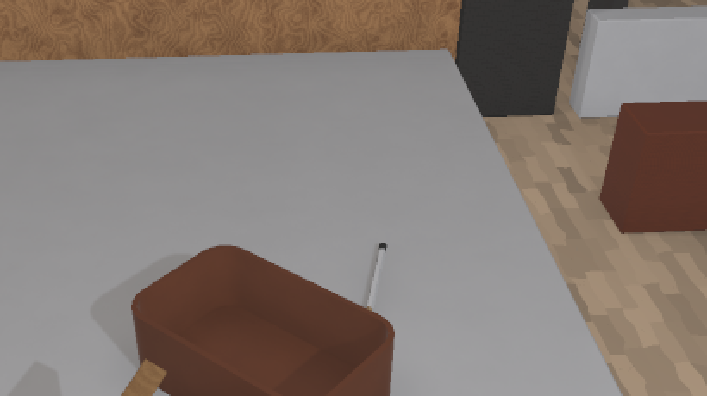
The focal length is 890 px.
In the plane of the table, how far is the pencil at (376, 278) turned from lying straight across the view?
81°
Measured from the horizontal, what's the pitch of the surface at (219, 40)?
90°
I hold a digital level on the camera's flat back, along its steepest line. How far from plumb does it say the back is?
32°
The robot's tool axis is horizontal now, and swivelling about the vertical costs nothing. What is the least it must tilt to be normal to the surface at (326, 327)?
0°
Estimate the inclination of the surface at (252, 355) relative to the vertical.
90°
